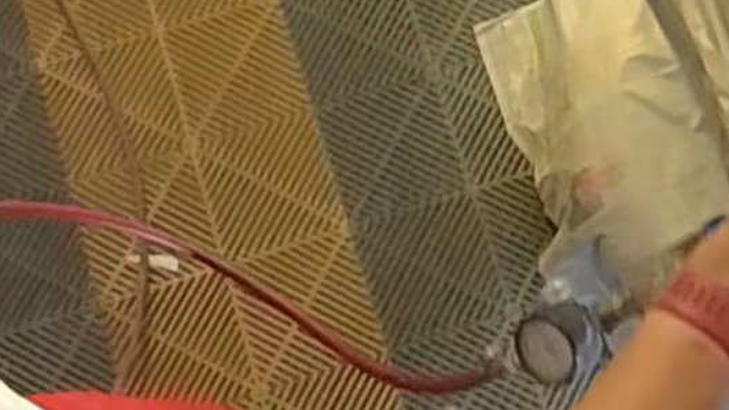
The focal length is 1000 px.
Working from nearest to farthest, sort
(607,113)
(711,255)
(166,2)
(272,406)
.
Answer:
1. (711,255)
2. (607,113)
3. (272,406)
4. (166,2)

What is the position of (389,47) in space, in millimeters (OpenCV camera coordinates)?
(40, -251, 1600)

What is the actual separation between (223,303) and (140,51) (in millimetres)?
424

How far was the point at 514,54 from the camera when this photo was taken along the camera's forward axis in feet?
5.226

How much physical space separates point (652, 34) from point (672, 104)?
0.309ft

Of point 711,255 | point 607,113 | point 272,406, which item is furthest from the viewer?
point 272,406

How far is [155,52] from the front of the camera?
159.6cm

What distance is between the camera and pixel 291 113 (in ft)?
5.175

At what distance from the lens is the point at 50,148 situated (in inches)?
62.14

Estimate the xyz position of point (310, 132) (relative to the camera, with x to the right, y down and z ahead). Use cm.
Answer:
(-8.4, -11.4, 157.1)

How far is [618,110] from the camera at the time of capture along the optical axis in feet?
4.307

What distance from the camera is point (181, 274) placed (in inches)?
60.08

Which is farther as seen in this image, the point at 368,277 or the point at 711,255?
the point at 368,277

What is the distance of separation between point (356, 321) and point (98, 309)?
38.9 cm

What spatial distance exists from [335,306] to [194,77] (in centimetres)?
42.7

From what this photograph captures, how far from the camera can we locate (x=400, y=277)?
152.4cm

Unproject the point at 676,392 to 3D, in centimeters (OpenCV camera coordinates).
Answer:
(12.0, 7.2, 37.8)

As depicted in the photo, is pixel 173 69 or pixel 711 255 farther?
pixel 173 69

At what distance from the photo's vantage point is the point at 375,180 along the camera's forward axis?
1556 mm

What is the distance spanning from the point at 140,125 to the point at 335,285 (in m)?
0.395

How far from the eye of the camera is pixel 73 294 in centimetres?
151.9

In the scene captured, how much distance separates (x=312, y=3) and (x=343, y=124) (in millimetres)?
207

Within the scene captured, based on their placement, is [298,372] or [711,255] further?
[298,372]
